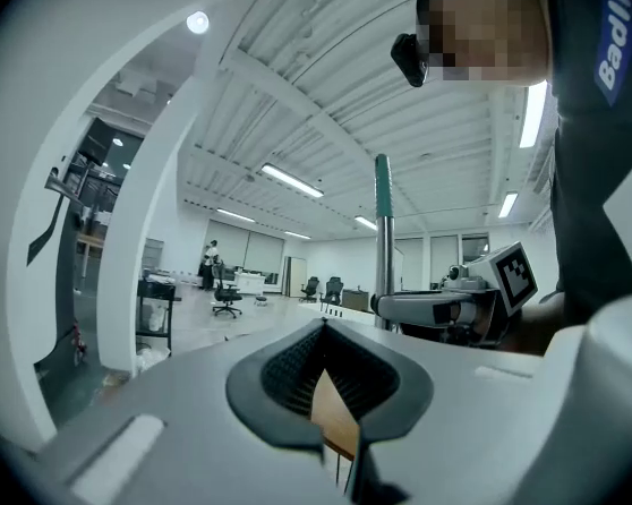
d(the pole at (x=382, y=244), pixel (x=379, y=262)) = 0.02m
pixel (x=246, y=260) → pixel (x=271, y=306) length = 1.73m
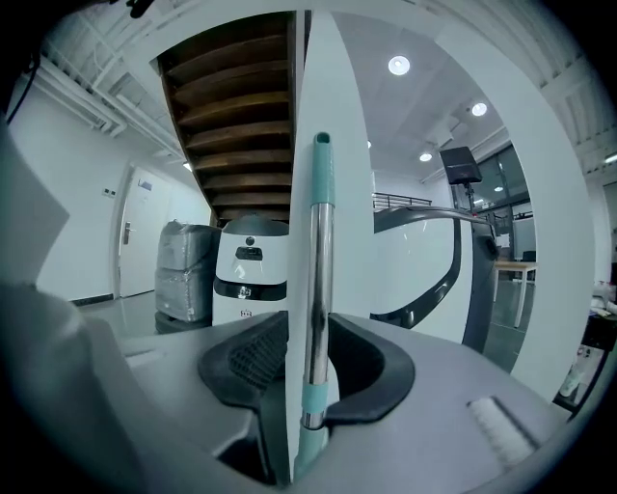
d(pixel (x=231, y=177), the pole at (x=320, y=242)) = 1.92m
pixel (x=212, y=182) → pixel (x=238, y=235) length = 1.29m
